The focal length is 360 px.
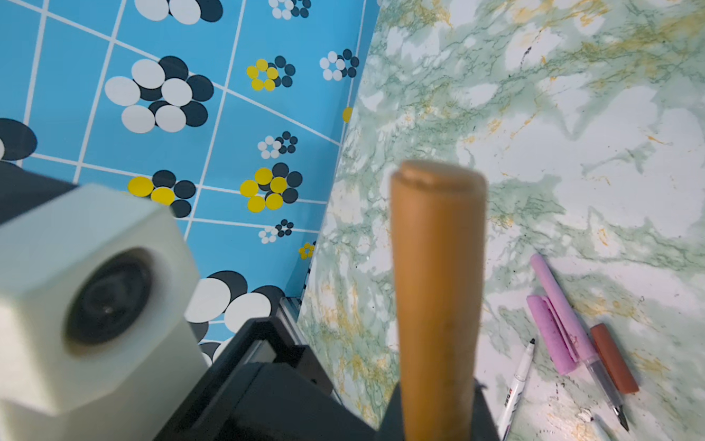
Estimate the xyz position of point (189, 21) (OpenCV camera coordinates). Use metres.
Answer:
(-0.217, -0.261, 0.538)

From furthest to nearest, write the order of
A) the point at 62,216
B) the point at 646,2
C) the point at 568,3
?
the point at 568,3, the point at 646,2, the point at 62,216

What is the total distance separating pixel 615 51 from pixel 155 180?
1.967 ft

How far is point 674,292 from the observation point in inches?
7.35

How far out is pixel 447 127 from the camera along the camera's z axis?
1.255 feet

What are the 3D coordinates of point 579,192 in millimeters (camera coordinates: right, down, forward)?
(177, -20, 244)

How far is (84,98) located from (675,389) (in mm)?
670

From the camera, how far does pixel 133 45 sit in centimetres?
52.4

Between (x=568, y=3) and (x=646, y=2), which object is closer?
(x=646, y=2)

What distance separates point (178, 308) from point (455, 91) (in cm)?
35.6

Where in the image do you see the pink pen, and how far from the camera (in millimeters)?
(561, 305), 242 millimeters

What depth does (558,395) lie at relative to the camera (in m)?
0.247

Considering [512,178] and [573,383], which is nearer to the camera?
[573,383]

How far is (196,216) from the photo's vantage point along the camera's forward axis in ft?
2.062

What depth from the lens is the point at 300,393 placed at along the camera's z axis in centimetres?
12.6

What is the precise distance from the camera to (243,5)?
21.82 inches

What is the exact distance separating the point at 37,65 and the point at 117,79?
70 mm

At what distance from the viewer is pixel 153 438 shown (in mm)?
128
